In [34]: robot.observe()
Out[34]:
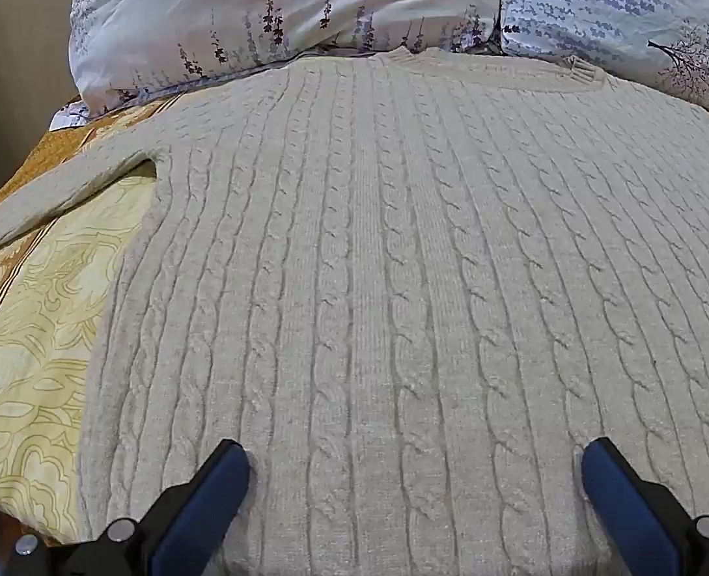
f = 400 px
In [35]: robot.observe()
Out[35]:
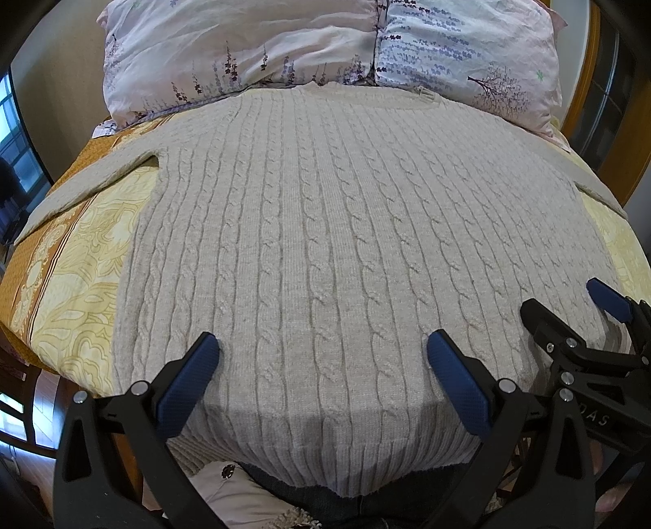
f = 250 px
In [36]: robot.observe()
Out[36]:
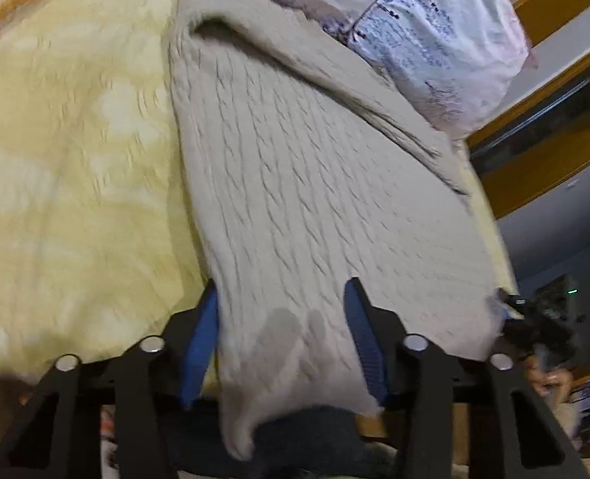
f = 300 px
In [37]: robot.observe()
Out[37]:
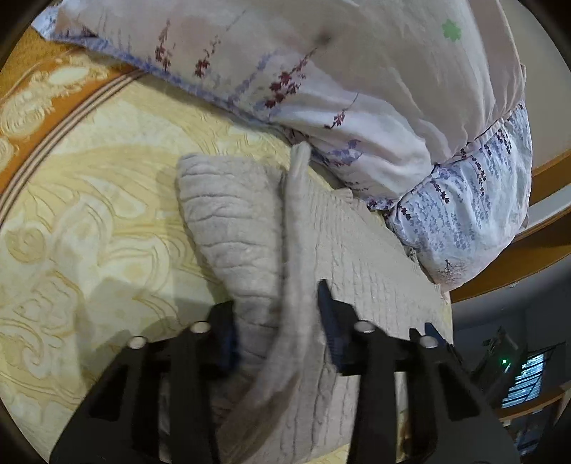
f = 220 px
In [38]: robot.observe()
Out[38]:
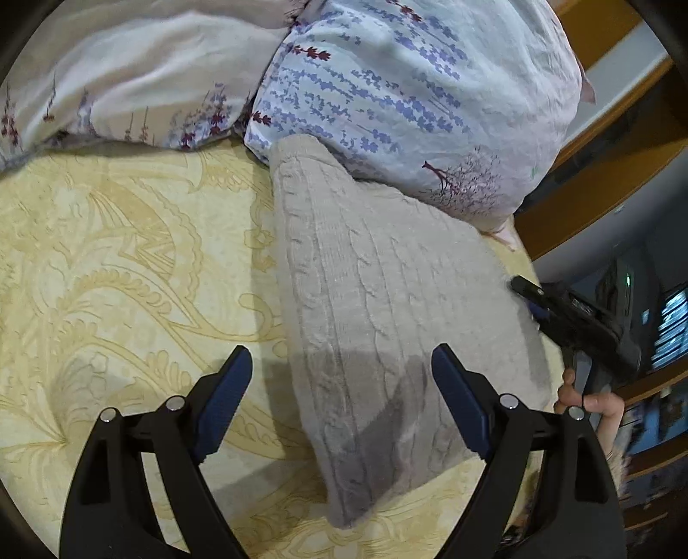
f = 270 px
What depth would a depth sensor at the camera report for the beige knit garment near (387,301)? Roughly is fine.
131 mm
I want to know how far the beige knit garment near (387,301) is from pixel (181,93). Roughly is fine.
195 mm
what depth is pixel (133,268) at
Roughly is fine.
116 mm
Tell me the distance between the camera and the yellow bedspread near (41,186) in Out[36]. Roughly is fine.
85 mm
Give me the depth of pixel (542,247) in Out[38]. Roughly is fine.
1258 mm
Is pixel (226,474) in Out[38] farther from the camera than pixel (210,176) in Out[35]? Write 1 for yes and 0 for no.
0
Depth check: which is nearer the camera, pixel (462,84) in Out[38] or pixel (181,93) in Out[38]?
pixel (181,93) in Out[38]
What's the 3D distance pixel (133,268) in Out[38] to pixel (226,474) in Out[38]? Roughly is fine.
123 mm
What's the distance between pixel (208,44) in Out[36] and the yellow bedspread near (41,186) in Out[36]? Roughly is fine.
145 mm
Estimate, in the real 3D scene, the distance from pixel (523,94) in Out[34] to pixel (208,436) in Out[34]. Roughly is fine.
316 mm
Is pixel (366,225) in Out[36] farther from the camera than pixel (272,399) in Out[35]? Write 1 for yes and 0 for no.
1
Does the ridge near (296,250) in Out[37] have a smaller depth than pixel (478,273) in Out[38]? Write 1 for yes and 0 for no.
1
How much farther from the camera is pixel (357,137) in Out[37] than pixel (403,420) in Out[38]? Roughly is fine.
70 mm
